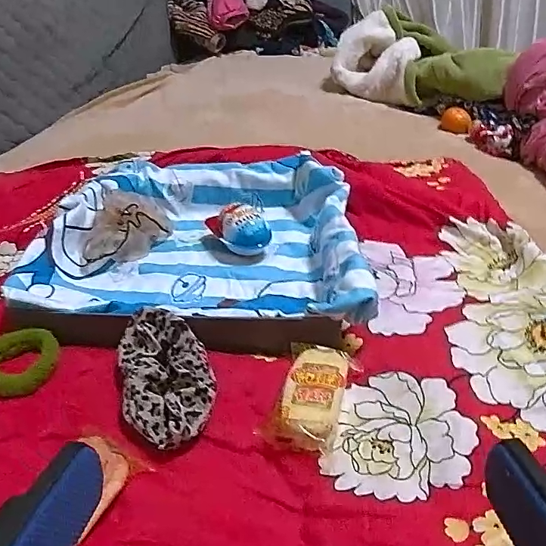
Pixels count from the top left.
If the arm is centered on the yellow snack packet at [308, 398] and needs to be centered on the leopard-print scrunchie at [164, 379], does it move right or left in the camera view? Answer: left
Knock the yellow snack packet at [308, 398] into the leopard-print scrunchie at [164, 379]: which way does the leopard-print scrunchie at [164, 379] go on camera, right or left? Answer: left
